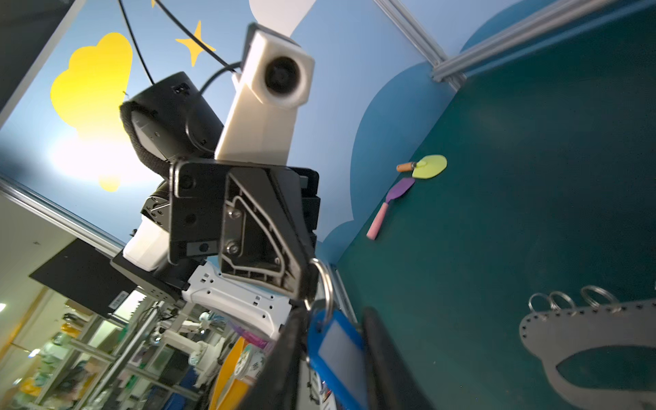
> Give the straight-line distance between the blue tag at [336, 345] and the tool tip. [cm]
Roughly 1.4 cm.
